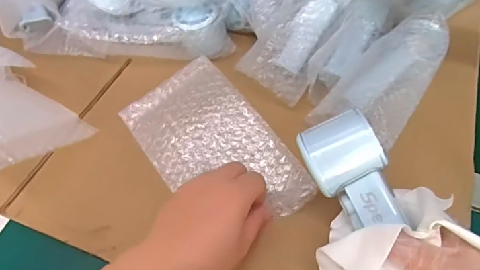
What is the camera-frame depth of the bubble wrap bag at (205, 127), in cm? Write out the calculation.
Opposite edges: (168, 78), (285, 216)
True size across the view ≈ 19.1 cm
Apparent size = √((285 − 168)² + (216 − 78)²) = 181 px
Focal length ≈ 380 px
Depth = focal length × true size ÷ apparent size = 380 × 19.1 ÷ 181 = 40.1 cm
